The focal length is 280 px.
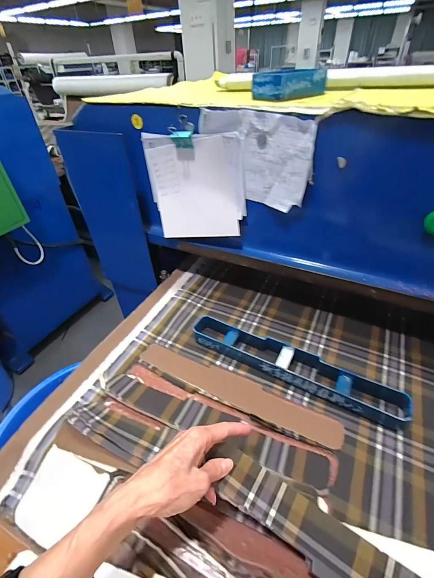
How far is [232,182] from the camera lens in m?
0.53

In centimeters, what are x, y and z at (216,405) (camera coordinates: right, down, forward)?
(-0.1, 19.0, 46.1)

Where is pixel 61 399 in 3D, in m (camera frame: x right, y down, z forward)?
(-0.268, 0.190, 0.486)

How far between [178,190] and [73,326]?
5.538 ft

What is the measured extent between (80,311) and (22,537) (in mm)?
1746

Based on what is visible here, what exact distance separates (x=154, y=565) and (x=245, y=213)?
537 mm

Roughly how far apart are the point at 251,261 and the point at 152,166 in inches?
11.46

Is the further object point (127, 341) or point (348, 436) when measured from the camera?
point (127, 341)

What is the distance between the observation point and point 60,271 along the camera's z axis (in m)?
1.71

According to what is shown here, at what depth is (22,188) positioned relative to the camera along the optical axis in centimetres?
142.7

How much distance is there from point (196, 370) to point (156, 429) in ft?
0.39

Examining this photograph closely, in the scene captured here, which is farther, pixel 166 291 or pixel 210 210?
pixel 166 291

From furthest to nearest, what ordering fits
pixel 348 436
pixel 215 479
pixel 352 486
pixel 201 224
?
pixel 201 224 → pixel 348 436 → pixel 352 486 → pixel 215 479

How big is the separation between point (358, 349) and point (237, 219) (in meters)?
0.34

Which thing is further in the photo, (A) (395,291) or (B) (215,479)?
(A) (395,291)

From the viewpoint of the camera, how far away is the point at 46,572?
0.701 feet

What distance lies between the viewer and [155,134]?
55.9 centimetres

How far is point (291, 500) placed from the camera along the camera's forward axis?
31.0cm

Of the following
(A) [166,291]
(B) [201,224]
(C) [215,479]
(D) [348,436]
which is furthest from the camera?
(A) [166,291]

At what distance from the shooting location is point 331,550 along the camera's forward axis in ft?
0.92

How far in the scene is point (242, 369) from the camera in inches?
20.08

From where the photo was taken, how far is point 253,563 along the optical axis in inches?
12.50

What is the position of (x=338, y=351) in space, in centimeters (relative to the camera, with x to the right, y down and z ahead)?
(22.6, 11.6, 52.6)
